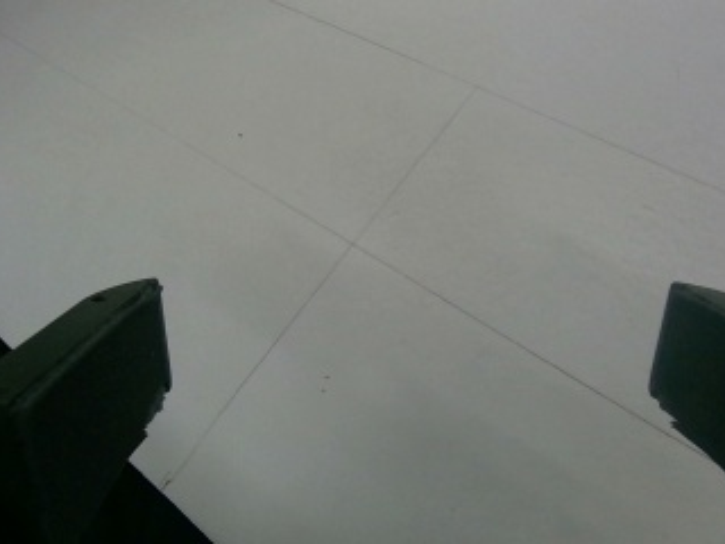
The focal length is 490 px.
What's the camera depth reading for pixel <653, 289> (cm)? Answer in JSON.
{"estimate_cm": 17.1}
Measure how far pixel <449, 436> and pixel <506, 171> are from each other. Measure in cm. Answer in JSON.
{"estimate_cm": 10.5}
which is deeper pixel <506, 171> or pixel <449, 436>
Answer in JSON.
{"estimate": "pixel <506, 171>"}
Next, the distance between pixel <710, 150> and pixel <653, 289>. Measure in cm. Answer in JSON.
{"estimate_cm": 6.6}
If I drew a straight line from pixel <501, 375> to pixel <139, 221>, how long would it be (cm)? Answer in JSON.
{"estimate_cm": 15.9}
